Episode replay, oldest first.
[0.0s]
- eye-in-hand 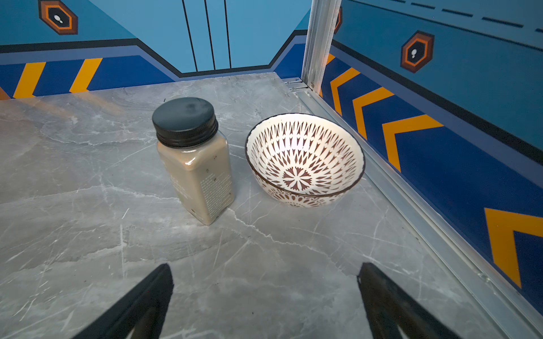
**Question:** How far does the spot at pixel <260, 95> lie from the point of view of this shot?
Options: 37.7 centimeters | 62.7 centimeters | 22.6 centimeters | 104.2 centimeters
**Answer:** 37.7 centimeters

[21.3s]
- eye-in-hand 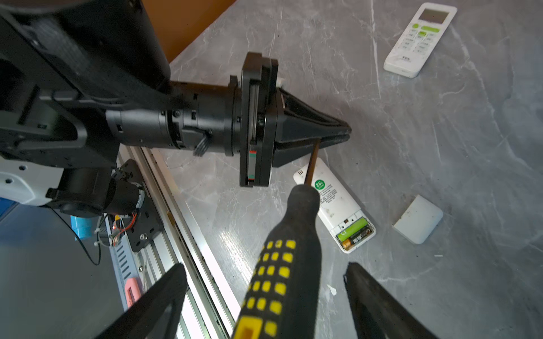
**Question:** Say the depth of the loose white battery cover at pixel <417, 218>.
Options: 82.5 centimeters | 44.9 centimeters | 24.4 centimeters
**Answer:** 24.4 centimeters

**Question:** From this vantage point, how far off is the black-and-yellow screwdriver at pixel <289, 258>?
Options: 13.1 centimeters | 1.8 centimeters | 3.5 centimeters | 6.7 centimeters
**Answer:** 6.7 centimeters

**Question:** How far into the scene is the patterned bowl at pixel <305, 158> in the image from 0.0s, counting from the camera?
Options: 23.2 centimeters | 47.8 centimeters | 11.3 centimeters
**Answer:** 23.2 centimeters

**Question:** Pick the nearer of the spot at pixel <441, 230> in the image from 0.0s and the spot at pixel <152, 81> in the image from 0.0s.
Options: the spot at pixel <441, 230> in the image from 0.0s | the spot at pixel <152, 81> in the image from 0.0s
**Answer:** the spot at pixel <441, 230> in the image from 0.0s

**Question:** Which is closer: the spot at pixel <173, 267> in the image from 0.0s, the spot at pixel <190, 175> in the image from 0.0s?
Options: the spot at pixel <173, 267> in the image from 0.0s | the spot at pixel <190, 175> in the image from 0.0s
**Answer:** the spot at pixel <190, 175> in the image from 0.0s

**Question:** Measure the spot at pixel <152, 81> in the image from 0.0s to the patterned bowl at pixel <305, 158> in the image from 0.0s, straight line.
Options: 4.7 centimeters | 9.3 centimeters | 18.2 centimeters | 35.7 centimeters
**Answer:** 35.7 centimeters

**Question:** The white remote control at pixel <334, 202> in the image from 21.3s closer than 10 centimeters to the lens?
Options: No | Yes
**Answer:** No

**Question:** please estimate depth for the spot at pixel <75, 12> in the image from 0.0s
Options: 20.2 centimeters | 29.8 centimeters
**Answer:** 29.8 centimeters

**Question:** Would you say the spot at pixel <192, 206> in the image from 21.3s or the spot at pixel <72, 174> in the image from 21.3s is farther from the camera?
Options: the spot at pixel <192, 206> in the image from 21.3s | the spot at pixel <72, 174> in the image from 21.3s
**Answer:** the spot at pixel <192, 206> in the image from 21.3s

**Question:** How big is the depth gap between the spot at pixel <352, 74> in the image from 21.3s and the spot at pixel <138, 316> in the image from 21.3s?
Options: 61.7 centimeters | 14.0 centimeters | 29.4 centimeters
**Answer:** 29.4 centimeters

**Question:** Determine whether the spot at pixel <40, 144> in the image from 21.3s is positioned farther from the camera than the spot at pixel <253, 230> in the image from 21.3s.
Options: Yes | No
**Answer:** No

